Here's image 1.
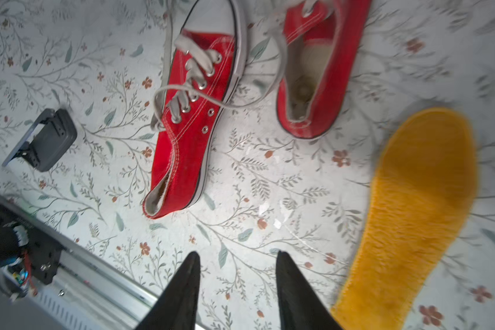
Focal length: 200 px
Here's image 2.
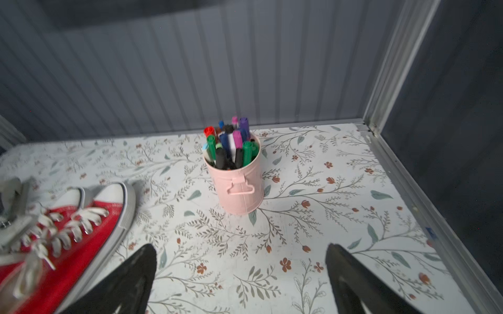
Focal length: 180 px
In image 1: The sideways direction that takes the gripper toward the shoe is right.
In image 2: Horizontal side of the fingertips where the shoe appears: left
